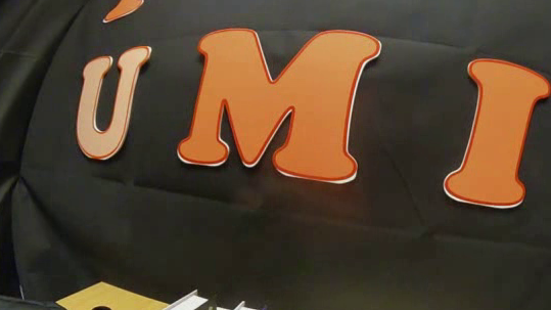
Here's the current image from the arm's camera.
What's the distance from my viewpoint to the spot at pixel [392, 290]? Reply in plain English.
In camera coordinates, the spot at pixel [392, 290] has a depth of 0.536 metres.
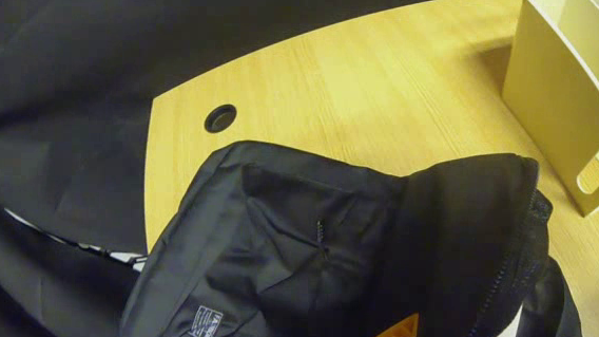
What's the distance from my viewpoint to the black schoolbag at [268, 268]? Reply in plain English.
In camera coordinates, the black schoolbag at [268, 268] has a depth of 0.326 metres.
